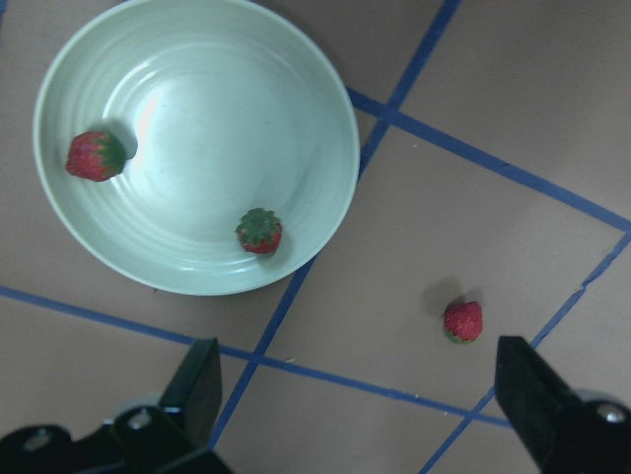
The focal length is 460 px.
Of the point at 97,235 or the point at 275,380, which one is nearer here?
the point at 97,235

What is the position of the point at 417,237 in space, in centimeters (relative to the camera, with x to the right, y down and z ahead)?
(7.4, 0.2, 36.1)

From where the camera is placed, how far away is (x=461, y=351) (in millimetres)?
432

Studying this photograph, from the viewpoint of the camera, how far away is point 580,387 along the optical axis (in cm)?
47.9

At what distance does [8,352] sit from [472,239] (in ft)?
1.279

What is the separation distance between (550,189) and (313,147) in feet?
0.612

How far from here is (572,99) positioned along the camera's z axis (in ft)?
1.038

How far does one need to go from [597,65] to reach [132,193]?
323 millimetres

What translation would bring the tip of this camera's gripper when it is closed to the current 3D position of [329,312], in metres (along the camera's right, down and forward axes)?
(-0.006, 0.027, 0.232)

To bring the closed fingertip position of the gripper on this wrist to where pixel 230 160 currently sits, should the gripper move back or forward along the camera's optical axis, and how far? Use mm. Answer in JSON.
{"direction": "forward", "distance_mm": 150}

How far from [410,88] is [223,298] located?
214 millimetres

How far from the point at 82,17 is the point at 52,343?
257 millimetres

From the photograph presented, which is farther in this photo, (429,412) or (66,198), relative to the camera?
(429,412)

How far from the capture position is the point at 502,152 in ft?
1.087

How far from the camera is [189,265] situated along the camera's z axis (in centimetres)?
33.7

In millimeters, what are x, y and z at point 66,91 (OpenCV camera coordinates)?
(-148, -83, 265)

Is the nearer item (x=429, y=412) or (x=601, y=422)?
(x=601, y=422)

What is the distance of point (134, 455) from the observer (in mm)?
87

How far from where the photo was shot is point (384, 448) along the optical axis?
19.49 inches

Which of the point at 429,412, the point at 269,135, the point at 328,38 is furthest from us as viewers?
the point at 429,412

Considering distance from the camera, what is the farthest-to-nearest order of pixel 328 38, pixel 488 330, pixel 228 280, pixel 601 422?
pixel 488 330 → pixel 228 280 → pixel 328 38 → pixel 601 422

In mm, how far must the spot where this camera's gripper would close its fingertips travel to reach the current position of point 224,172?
190

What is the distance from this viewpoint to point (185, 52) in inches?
10.68

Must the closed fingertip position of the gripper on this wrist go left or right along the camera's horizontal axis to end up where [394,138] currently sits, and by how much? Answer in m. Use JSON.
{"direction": "right", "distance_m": 0.038}

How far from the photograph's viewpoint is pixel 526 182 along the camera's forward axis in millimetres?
345

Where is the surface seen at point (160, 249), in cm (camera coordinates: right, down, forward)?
(-11.7, 1.0, 33.0)

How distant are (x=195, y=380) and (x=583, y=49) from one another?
0.315 meters
